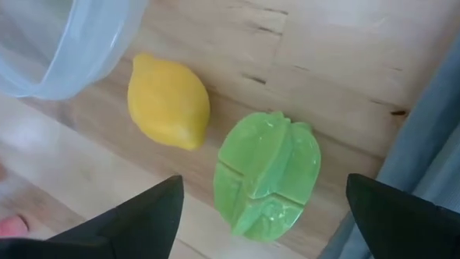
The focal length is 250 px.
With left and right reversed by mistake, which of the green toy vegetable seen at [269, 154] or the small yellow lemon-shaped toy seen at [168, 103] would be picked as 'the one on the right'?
The small yellow lemon-shaped toy.

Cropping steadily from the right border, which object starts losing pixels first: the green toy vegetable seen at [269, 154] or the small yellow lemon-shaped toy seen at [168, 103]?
The green toy vegetable.

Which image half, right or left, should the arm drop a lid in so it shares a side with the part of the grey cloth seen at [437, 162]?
Right.

